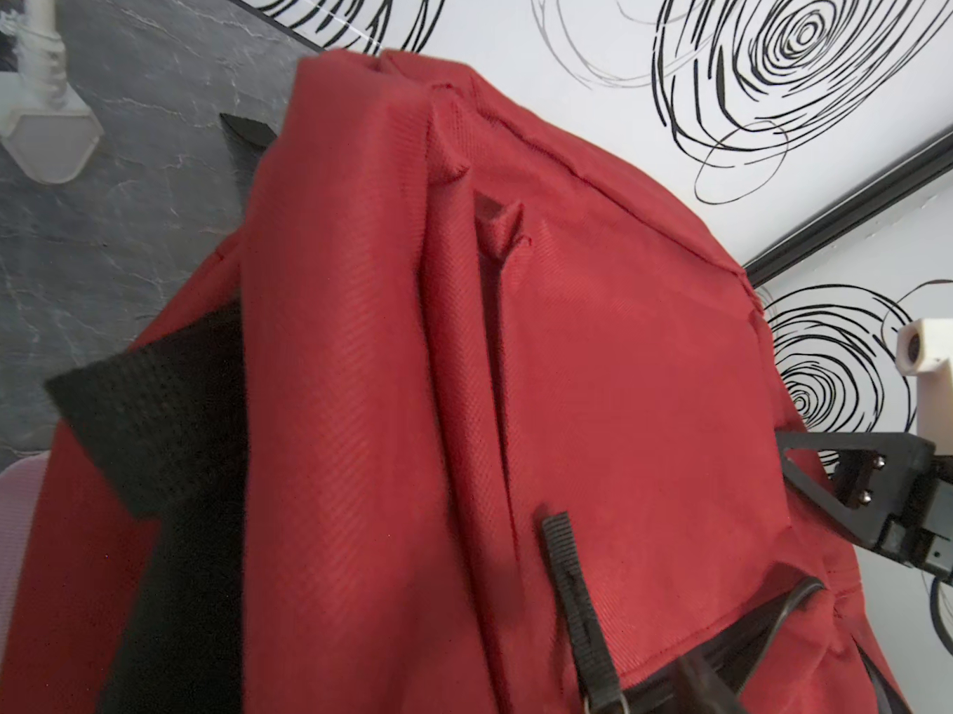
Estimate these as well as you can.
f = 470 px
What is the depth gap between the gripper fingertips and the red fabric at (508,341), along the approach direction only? About 0.060m.
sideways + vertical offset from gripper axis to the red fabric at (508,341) 0.009m to the left / 0.045m up.
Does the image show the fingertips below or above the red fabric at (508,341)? Below.
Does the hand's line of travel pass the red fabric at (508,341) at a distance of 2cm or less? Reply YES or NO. NO.
